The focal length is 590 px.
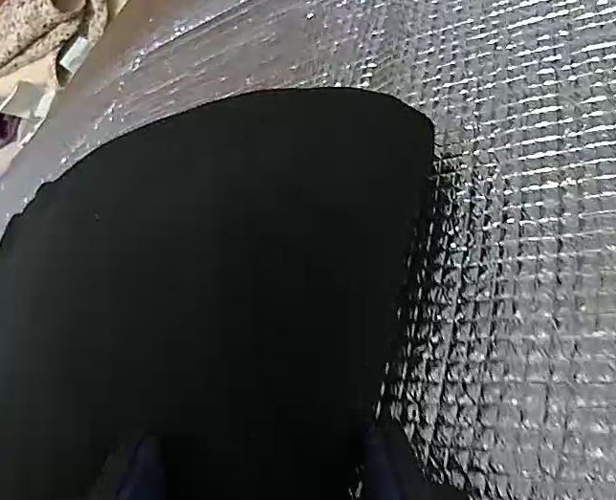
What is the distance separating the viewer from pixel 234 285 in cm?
13.6

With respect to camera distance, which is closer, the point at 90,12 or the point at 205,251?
the point at 205,251

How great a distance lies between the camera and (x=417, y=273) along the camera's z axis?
14.8 cm

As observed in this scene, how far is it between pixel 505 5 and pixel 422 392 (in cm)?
13.1

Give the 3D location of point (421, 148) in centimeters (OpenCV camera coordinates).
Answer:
(2.9, -2.6, 14.9)

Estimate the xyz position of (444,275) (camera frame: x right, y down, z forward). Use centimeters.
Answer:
(3.3, 0.6, 14.2)

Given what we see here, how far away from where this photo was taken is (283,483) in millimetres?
117

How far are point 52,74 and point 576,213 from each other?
93.6cm

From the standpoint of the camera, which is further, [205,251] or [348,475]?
[205,251]

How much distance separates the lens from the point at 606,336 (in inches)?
4.24

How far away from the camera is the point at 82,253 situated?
165 millimetres

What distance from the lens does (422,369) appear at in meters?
0.132

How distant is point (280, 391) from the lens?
125 mm

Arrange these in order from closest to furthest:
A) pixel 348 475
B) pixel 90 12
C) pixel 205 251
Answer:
1. pixel 348 475
2. pixel 205 251
3. pixel 90 12

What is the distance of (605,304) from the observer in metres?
0.111

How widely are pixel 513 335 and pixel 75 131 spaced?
39.9 cm

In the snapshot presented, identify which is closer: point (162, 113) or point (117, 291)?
point (117, 291)

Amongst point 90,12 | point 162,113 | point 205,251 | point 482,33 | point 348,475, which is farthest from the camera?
point 90,12

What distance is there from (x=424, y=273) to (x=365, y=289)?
20 mm

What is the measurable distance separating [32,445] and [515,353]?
0.124 meters

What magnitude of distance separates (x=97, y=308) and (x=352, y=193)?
73 millimetres

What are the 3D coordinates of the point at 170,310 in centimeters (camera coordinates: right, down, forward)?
(-3.3, 1.4, 13.9)

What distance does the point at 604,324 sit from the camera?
10.9 cm
